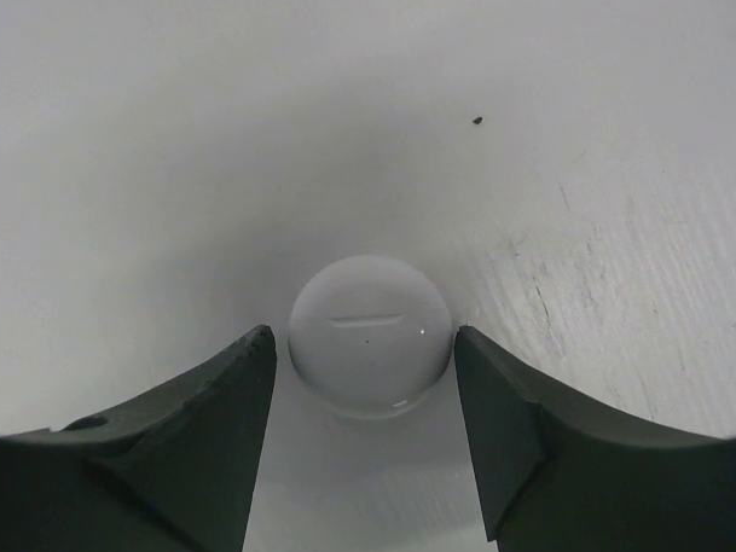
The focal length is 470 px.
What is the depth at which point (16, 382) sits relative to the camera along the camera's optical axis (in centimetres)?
16.2

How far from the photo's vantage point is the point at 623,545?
0.06 meters

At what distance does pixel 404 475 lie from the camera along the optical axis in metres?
0.15

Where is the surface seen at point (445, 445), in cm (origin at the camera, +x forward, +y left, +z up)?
(15.3, -2.5, -5.6)

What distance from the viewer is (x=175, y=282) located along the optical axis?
0.521 ft

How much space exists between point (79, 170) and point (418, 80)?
11.9 centimetres

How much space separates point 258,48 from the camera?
6.18 inches

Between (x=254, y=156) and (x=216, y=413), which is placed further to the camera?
(x=254, y=156)

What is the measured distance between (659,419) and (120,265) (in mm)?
185

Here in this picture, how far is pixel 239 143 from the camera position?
0.16 meters

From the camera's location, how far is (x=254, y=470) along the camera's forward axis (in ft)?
0.41

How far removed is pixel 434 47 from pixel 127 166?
11.0cm

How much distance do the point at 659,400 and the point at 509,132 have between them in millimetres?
99

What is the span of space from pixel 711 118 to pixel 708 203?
2.7cm

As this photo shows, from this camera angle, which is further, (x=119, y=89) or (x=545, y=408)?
(x=119, y=89)

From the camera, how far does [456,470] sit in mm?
153

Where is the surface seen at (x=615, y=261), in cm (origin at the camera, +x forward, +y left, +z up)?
(15.0, -7.9, 0.5)

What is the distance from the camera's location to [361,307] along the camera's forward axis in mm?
135

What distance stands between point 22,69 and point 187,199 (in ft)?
0.24

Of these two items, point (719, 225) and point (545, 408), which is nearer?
point (545, 408)

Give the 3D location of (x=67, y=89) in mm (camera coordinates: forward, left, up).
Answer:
(161, 103, 64)
